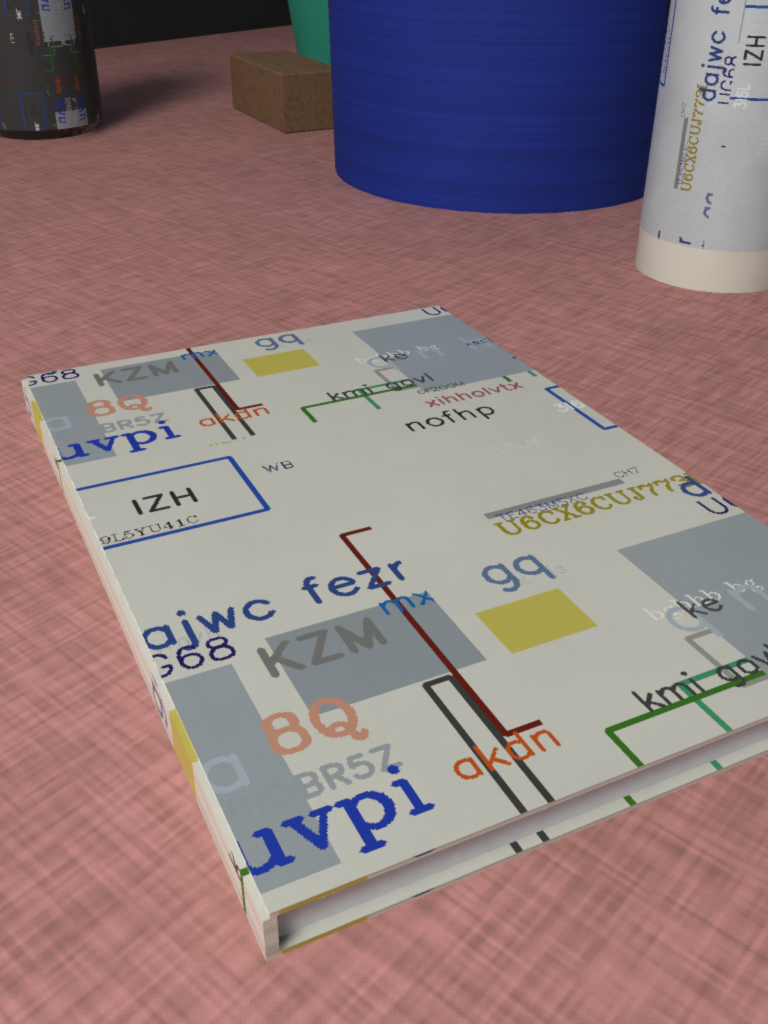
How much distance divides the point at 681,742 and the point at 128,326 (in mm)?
237

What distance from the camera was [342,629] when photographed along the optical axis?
0.609ft

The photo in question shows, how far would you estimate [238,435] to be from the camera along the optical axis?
249 mm

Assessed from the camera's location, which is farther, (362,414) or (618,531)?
(362,414)

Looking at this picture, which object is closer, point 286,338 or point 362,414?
point 362,414

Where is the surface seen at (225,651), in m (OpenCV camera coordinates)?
(-0.028, 0.024, 0.180)

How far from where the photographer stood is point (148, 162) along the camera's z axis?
524 millimetres

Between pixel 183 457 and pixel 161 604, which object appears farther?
pixel 183 457

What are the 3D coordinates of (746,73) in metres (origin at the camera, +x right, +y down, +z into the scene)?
(0.116, -0.140, 0.328)

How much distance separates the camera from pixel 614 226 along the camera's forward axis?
0.434 metres

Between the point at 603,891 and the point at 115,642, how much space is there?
0.331ft

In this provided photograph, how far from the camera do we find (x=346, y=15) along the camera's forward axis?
0.447 m

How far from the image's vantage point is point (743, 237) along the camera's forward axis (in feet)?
1.163

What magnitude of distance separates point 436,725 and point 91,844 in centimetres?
5.6

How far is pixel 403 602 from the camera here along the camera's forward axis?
0.193 meters

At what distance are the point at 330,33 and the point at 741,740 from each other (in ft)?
1.346

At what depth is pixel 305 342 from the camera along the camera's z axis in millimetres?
299

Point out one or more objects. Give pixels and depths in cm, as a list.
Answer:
- book (405, 603): 19.2 cm
